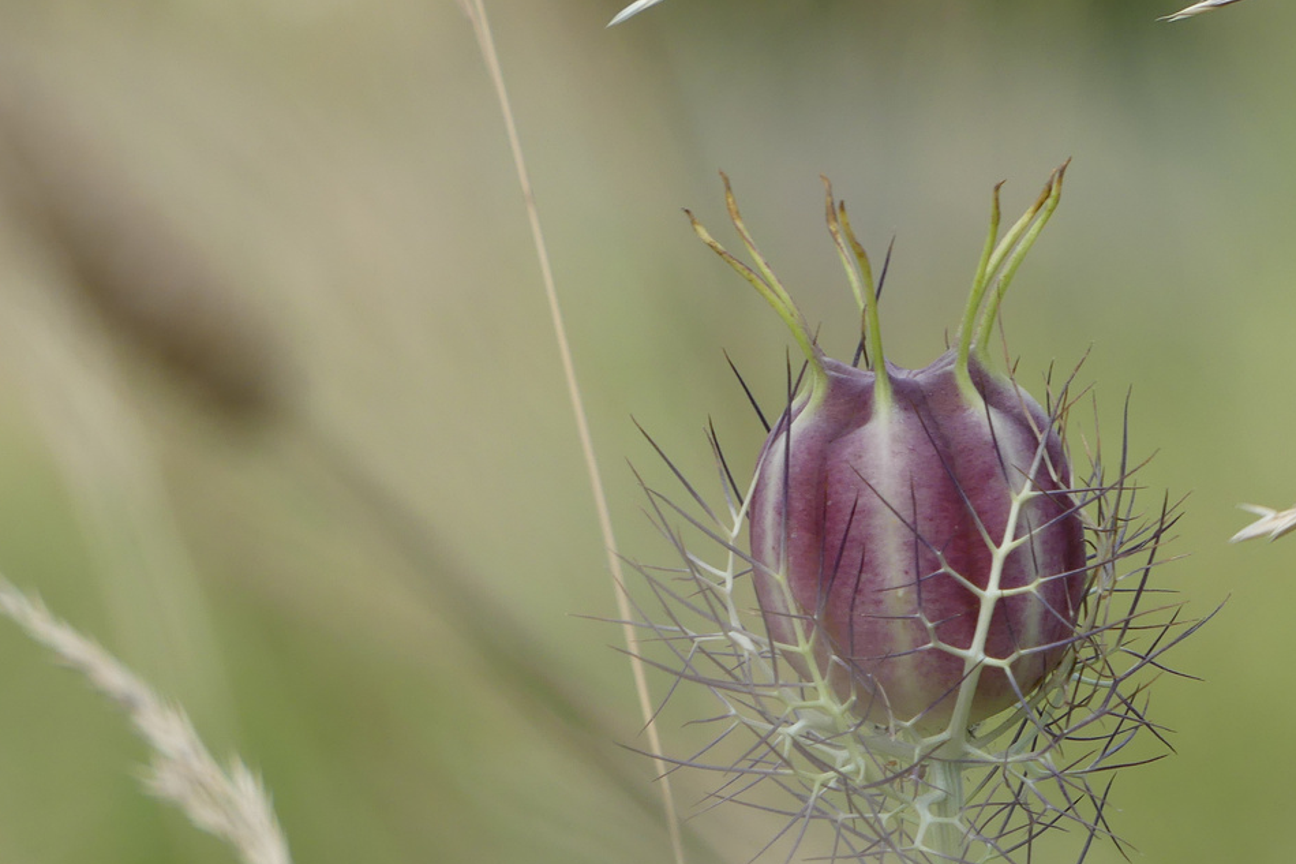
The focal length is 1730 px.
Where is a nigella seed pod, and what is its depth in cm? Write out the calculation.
Position in the image: (913, 512)
Endpoints: (831, 190), (933, 737)
Size in the image = sqrt((933 - 831)^2 + (737 - 190)^2) = 556 px
True size: about 3.9 cm
Depth = focal length * true size / size in the image = 1730 * 3.9 / 556 = 12.1 cm
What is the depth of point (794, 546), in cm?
12.3
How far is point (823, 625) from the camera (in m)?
0.12
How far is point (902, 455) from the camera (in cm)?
11.9
